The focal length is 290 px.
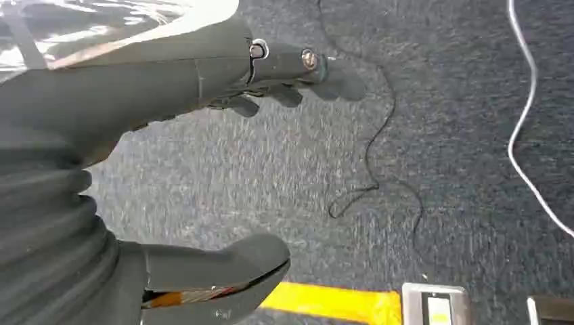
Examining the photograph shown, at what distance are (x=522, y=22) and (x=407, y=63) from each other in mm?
275

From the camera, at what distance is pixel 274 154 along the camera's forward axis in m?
0.840

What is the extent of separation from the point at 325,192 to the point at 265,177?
0.604 ft

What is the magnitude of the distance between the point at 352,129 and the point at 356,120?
0.089 ft

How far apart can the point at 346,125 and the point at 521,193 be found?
41.5 centimetres

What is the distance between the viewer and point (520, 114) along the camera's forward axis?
645 mm

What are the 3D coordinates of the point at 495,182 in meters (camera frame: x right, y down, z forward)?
(0.438, 0.039, 0.618)

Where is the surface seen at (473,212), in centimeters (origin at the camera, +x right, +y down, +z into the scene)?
(38.8, 10.4, 61.6)

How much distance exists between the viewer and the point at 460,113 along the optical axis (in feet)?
2.260

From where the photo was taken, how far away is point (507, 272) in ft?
1.849

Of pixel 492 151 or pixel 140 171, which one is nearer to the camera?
pixel 492 151

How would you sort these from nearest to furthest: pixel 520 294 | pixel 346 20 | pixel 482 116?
pixel 520 294, pixel 482 116, pixel 346 20

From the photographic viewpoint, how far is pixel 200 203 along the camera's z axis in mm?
880

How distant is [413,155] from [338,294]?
37.3 cm

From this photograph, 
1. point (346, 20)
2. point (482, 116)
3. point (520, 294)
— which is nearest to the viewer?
point (520, 294)

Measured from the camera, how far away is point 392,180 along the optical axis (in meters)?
0.698

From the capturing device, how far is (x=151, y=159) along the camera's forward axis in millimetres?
1008

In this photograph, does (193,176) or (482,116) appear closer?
(482,116)

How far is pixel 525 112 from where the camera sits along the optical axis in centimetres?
62.2

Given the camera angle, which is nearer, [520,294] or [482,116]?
[520,294]

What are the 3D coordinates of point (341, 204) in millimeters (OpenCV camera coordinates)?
(123, 99, 725)

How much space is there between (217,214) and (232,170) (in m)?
0.136

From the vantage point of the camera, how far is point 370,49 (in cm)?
83.4
